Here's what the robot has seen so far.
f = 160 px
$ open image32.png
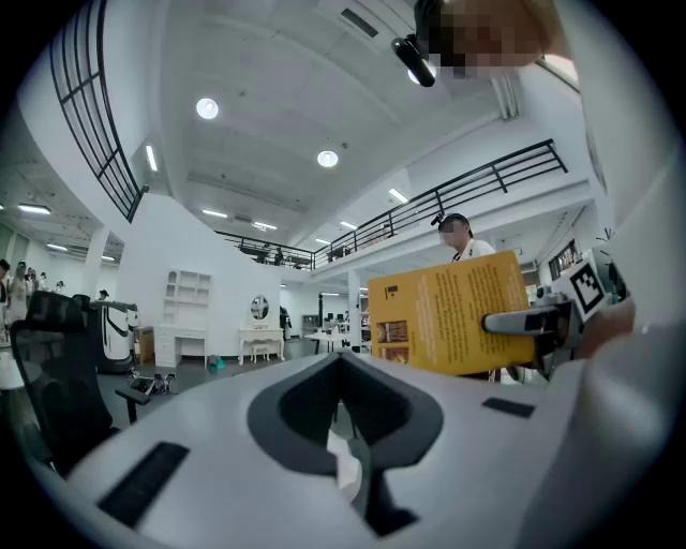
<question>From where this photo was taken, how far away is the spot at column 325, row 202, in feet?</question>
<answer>~20.4 ft.</answer>
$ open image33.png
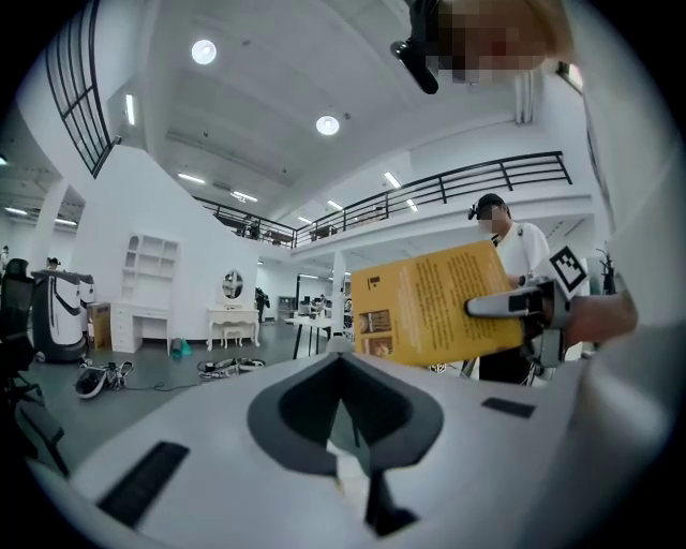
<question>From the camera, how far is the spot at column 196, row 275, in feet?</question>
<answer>~8.0 ft.</answer>
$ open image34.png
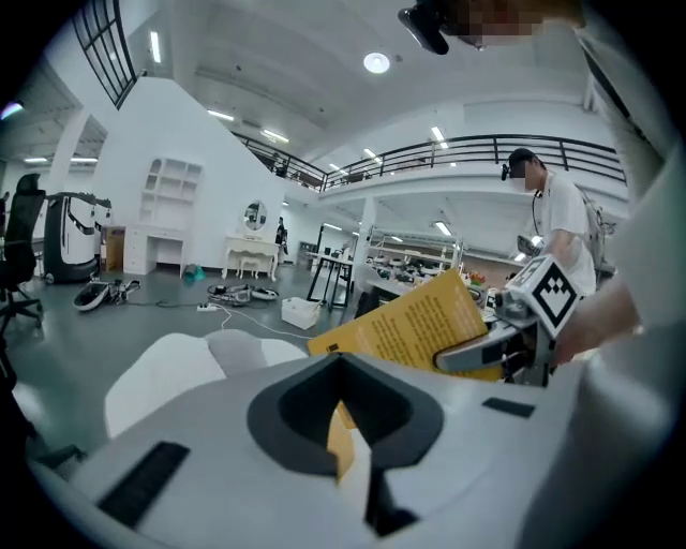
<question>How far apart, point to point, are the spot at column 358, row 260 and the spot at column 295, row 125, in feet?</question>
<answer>~20.9 ft.</answer>
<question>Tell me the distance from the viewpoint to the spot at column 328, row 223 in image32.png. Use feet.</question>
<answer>~26.1 ft.</answer>
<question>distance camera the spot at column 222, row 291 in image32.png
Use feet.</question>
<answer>~10.1 ft.</answer>
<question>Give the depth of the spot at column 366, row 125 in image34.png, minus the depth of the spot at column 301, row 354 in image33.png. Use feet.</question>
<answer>3.7 ft.</answer>
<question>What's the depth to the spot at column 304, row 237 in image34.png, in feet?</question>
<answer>~21.5 ft.</answer>
